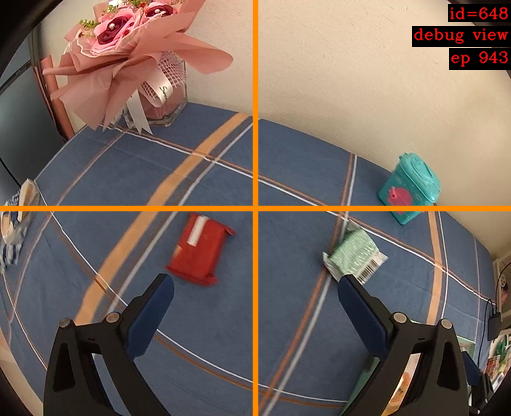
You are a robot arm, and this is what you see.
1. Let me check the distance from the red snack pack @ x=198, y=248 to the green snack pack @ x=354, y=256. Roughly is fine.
About 6 inches
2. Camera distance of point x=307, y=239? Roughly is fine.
About 9 inches
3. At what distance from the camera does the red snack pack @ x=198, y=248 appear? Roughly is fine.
About 7 inches
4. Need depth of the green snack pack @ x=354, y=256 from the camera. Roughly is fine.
About 8 inches
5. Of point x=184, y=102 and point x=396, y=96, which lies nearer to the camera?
Point x=396, y=96
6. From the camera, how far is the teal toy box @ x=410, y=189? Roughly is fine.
About 8 inches
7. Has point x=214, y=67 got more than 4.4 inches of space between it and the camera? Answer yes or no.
Yes
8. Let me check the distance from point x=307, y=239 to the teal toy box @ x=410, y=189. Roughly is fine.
About 7 inches
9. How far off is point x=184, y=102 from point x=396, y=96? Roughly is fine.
About 17 inches
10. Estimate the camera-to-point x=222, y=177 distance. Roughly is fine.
About 10 inches
